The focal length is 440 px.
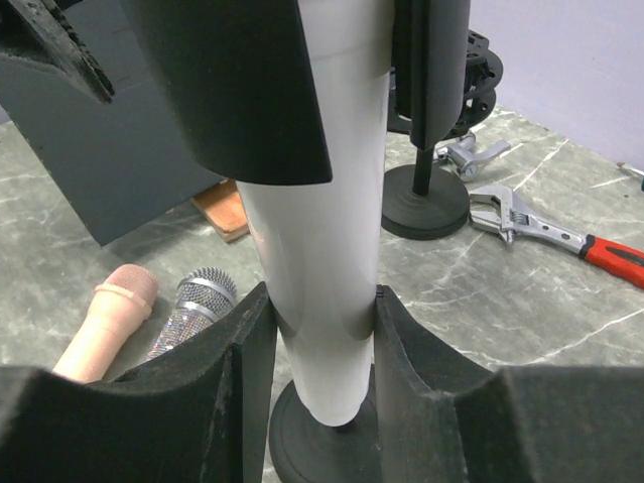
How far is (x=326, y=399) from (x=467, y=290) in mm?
281

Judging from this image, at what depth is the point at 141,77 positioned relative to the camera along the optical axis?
1.389 feet

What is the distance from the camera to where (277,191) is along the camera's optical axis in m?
0.09

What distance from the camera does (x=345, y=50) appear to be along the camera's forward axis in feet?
0.22

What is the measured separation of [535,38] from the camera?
527 mm

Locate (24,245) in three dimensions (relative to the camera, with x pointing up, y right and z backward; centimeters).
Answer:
(-0.4, -32.0, -48.3)

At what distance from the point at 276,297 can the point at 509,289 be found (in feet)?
1.11

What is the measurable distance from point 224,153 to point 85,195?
15.79 inches

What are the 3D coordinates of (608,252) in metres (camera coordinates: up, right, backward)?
(-0.011, 0.273, -0.402)

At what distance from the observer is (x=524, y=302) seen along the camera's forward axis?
39.1cm

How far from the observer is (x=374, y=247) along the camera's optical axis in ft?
0.37

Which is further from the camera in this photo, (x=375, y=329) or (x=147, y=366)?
(x=375, y=329)

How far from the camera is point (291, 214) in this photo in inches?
3.64

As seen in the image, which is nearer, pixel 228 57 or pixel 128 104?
pixel 228 57

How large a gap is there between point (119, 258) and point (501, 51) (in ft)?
1.77

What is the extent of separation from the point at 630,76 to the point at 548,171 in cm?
12.8

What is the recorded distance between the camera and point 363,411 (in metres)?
0.32

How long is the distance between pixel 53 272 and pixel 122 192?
0.11 m

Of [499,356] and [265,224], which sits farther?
[499,356]

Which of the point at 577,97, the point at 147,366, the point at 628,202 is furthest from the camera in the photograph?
the point at 577,97

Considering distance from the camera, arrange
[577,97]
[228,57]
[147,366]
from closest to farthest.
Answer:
[228,57], [147,366], [577,97]

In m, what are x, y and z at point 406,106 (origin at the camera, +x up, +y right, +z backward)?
(0.024, 0.015, -0.077)

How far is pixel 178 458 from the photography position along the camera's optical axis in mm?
61
